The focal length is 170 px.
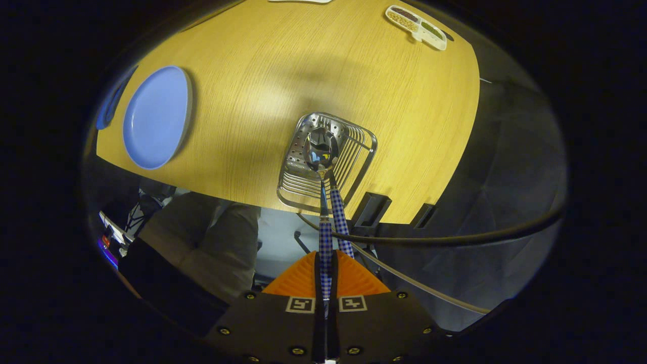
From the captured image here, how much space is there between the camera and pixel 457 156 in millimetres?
293

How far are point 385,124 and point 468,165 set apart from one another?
528 millimetres

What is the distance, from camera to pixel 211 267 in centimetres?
27.5

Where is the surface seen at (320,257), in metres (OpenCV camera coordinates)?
(-0.006, 0.065, 0.126)

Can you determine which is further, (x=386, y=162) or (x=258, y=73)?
(x=386, y=162)

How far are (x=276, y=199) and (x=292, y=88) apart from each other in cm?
20.6

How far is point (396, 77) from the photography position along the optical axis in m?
0.190

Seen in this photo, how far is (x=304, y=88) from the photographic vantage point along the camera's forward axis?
188 millimetres

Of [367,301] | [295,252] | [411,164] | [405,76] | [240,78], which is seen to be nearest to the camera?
[367,301]

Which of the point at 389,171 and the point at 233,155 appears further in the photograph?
the point at 389,171

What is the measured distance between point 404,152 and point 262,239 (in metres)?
1.351

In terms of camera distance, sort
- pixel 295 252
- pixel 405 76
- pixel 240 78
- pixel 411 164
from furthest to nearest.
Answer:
1. pixel 295 252
2. pixel 411 164
3. pixel 405 76
4. pixel 240 78

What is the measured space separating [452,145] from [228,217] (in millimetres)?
695

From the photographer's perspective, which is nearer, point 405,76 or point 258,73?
point 258,73

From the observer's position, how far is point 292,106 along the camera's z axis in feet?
0.657

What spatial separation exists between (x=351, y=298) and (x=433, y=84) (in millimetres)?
366

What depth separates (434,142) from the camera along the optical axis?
266 millimetres

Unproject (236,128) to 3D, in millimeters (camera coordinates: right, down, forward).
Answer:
(-131, -100, 200)

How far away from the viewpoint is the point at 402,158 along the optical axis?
27.4 cm

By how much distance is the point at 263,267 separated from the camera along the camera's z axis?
147.4 cm

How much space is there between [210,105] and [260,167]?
14.3 centimetres

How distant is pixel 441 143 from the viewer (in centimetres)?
26.8

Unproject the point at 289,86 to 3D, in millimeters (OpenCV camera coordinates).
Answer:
(-52, -161, 182)
